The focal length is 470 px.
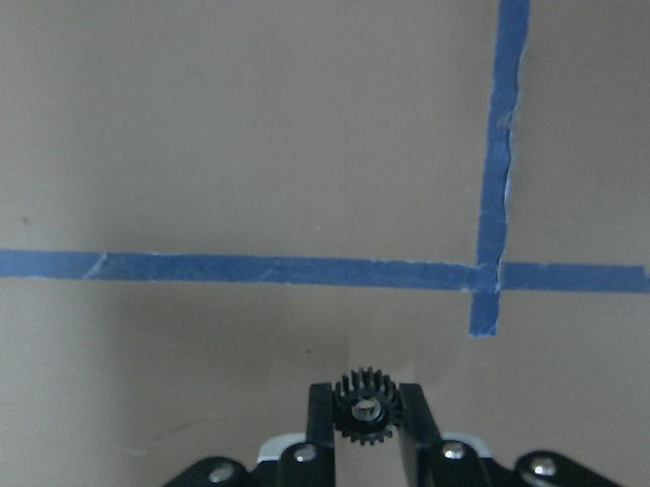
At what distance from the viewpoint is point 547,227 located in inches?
6.39

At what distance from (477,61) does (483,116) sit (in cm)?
1.7

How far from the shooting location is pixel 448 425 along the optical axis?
17.7 centimetres

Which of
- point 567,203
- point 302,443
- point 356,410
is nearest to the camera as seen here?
point 302,443

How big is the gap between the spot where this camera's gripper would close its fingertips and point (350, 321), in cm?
3.2

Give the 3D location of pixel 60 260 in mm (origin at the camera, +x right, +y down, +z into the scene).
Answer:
(-96, 5, 168)

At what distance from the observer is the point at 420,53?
152mm

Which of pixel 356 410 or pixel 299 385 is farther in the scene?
pixel 299 385

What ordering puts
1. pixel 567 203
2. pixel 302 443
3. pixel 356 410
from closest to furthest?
pixel 302 443
pixel 356 410
pixel 567 203

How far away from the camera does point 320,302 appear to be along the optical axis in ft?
0.56

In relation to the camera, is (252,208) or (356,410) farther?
(252,208)

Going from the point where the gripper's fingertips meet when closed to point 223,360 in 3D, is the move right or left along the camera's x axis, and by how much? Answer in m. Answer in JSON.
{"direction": "left", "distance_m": 0.051}

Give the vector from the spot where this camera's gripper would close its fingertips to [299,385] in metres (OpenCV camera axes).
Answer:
(-0.023, -0.005, 0.015)

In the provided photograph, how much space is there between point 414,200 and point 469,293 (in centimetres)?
3.9

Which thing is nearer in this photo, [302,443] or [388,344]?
[302,443]

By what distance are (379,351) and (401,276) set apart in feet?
0.10

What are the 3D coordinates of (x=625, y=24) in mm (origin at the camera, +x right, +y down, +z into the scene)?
(95, -70, 149)

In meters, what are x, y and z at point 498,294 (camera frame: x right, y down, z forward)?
(0.060, 0.018, 0.167)

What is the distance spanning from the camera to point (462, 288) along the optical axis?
0.17m

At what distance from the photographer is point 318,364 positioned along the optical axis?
0.570 ft

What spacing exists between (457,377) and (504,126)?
3.57 inches

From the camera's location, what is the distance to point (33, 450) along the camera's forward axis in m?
0.18

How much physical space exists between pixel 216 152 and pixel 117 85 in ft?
0.13

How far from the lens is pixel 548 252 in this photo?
0.16 metres

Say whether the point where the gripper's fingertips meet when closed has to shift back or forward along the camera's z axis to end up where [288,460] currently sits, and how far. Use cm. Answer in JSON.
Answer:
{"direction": "back", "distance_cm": 5.3}

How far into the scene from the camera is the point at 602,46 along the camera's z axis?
0.494 feet

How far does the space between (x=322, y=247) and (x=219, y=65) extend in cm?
6.9
